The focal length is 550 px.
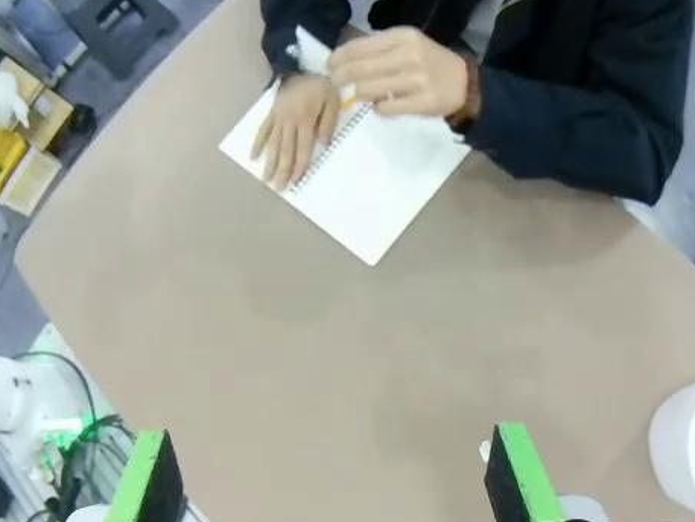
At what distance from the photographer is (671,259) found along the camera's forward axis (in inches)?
21.54

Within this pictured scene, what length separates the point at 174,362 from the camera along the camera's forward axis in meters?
0.664

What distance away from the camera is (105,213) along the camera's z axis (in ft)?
2.477

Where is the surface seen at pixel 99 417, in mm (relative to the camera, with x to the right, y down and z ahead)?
(-405, 245, 812)

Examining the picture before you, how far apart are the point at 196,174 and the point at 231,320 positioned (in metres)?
0.212

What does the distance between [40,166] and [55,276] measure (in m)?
1.451

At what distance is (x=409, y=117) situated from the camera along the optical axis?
0.669 metres

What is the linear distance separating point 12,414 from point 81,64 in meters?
1.929

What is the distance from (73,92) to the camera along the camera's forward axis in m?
2.096

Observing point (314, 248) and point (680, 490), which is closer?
point (680, 490)

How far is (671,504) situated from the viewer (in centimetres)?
47.7

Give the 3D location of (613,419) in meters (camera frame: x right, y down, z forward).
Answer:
(0.279, 0.163, 0.519)

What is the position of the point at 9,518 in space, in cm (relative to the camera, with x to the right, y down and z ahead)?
(-64.7, 46.3, 82.6)

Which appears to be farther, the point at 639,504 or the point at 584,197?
the point at 584,197

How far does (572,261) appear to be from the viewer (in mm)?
575

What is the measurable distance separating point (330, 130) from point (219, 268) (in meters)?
0.221

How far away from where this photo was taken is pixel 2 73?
1600 millimetres

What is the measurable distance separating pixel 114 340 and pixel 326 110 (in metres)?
0.408

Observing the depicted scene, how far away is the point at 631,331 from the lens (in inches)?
21.19

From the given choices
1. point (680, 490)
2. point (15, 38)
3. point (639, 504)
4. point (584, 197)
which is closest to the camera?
point (680, 490)

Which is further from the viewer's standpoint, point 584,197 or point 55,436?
point 55,436

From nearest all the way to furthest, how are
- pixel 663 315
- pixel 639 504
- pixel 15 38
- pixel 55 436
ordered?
1. pixel 639 504
2. pixel 663 315
3. pixel 55 436
4. pixel 15 38

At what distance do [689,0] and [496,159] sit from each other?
27.4 cm
